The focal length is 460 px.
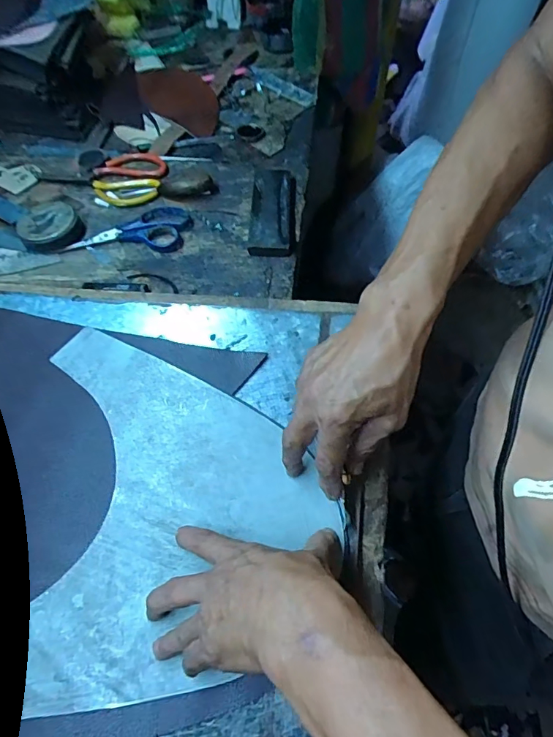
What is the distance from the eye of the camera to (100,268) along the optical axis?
22.67 inches

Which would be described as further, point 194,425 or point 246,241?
point 246,241

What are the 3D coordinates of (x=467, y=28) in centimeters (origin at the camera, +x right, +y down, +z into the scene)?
(56.0, -99.8, 135.1)

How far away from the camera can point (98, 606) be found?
364 millimetres

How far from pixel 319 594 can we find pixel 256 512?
15.5 centimetres

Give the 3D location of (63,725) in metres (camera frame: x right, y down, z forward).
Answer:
(-0.151, 0.253, 0.326)

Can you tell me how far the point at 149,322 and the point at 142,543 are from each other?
0.739 feet

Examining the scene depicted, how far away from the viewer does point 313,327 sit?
1.539ft

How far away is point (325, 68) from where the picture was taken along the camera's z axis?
31.41 inches

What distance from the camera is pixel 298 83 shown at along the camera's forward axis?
0.781m

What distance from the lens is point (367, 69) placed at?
942 millimetres

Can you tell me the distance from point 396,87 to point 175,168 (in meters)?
2.111

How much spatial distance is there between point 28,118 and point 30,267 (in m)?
0.302

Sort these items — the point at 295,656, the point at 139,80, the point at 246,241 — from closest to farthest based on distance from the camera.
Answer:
the point at 295,656 < the point at 246,241 < the point at 139,80

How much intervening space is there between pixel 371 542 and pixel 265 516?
0.293ft

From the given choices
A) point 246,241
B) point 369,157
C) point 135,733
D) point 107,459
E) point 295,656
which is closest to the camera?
point 295,656

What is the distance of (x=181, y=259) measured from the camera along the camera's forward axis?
574mm

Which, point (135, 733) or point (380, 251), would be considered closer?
point (135, 733)

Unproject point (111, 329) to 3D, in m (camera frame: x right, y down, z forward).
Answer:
(-0.178, -0.042, 0.496)

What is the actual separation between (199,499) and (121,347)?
18.0cm

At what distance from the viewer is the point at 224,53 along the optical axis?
831mm

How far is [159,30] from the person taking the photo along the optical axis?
867 mm

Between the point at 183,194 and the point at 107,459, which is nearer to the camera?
the point at 107,459
